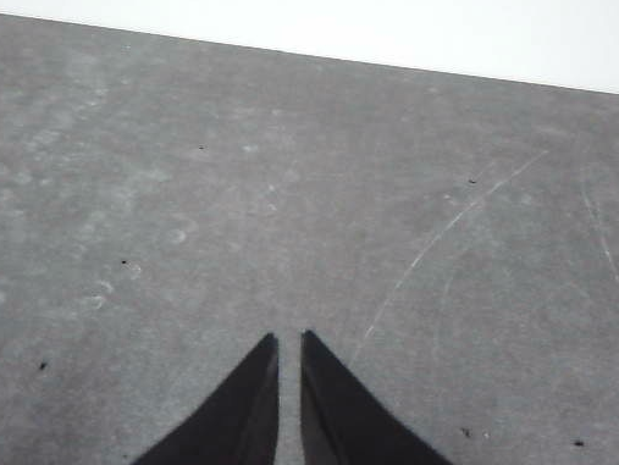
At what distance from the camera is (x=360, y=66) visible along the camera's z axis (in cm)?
68.8

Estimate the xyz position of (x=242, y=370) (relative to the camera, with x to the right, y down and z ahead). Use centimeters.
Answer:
(-1.2, 2.6, 10.2)

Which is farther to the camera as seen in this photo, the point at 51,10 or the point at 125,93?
the point at 51,10

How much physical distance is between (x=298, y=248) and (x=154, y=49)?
398 millimetres

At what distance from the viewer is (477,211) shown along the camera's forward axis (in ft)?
1.420

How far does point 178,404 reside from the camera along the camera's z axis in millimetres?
249

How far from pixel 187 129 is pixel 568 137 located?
1.288ft

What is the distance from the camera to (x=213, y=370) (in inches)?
10.55

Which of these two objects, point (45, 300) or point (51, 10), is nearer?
point (45, 300)

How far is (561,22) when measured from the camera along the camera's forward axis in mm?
672

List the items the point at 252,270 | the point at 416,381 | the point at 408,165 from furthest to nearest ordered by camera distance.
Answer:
the point at 408,165
the point at 252,270
the point at 416,381

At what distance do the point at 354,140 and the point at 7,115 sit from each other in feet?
0.982

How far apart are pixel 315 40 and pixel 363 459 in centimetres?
66.7

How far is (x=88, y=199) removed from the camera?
0.369 meters

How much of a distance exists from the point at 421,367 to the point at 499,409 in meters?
0.041

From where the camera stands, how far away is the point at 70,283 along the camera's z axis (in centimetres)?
30.1

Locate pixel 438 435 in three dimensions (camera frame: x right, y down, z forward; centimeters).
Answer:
(5.9, 9.3, 25.8)

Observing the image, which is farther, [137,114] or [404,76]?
[404,76]

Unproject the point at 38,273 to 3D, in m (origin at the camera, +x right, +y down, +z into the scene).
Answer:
(-0.151, 0.023, 0.303)

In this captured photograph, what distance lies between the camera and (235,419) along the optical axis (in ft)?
0.277

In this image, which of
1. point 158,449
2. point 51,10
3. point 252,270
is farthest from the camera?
point 51,10

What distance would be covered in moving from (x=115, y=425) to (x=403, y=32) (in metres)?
0.587

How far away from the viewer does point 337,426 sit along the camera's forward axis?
0.272 feet
